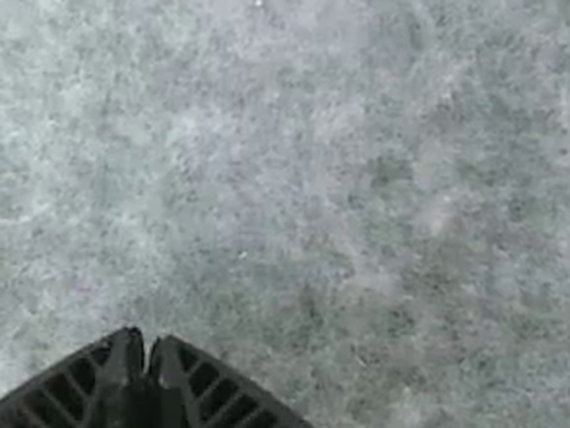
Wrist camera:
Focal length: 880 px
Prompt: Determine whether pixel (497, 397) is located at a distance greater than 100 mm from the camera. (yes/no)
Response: yes

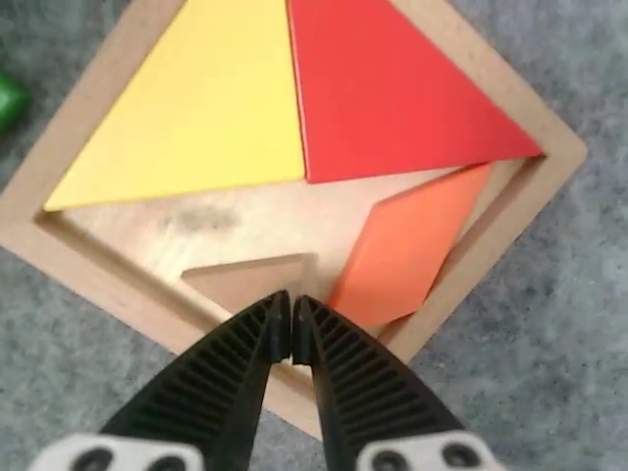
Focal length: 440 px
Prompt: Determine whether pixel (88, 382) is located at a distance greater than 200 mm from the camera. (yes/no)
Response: no

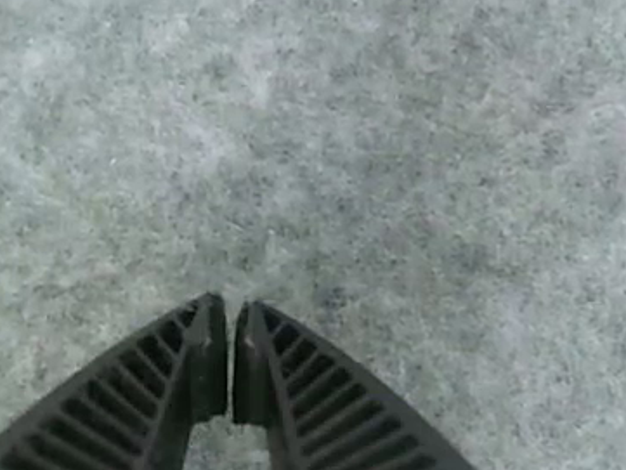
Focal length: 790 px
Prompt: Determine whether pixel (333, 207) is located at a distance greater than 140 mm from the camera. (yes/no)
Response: yes

